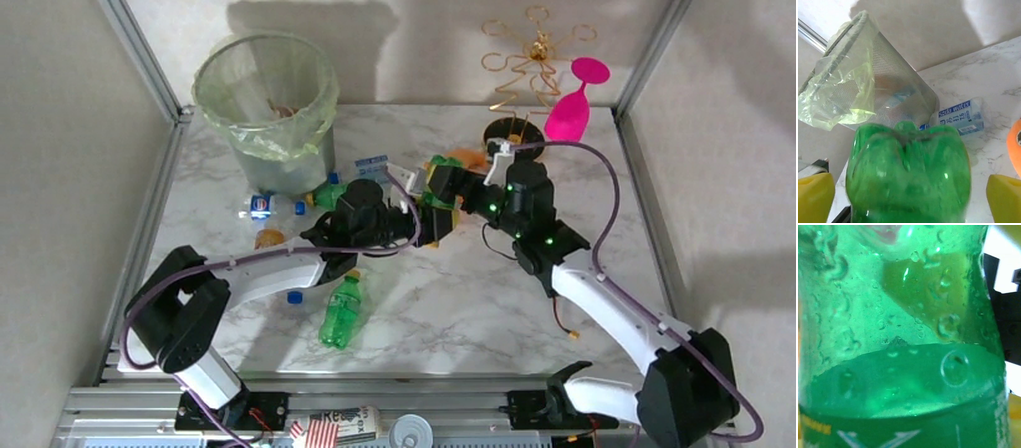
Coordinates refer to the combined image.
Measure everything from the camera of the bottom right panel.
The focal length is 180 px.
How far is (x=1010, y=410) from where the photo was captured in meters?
0.066

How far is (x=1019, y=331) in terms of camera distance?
0.324 feet

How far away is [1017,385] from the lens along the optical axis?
1.948 feet

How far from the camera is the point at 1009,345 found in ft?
0.342
